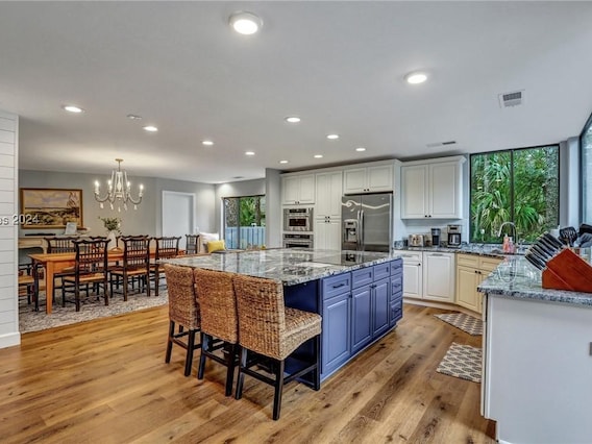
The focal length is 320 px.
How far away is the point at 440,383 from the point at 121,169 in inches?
273

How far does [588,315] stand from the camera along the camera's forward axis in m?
1.72

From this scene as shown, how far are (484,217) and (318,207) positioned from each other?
2.73m

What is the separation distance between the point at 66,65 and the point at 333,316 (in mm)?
2692

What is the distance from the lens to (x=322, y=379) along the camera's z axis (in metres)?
2.62

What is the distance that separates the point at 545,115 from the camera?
129 inches

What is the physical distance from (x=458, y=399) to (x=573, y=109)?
2870mm

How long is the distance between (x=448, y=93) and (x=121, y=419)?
342 cm

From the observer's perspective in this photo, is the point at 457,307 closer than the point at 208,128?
No

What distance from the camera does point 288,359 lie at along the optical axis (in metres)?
2.67

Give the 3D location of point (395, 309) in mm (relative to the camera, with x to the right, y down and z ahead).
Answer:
(1164, 1020, 3821)

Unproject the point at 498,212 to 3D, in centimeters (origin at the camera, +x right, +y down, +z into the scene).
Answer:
(313, -15, 505)

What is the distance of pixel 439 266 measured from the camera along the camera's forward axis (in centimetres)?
485

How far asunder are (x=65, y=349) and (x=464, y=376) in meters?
3.74

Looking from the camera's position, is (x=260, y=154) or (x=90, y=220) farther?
(x=90, y=220)

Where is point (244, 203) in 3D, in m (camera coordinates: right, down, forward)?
(-1.48, -0.52, 9.23)

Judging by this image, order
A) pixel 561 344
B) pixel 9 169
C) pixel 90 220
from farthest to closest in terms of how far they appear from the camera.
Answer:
pixel 90 220 → pixel 9 169 → pixel 561 344

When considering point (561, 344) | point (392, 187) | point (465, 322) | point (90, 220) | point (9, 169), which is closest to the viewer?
point (561, 344)

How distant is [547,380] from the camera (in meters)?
1.81

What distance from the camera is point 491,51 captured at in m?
2.02

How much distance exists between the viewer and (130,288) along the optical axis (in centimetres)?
613

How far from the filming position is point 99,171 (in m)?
7.28

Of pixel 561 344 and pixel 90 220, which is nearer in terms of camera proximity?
pixel 561 344
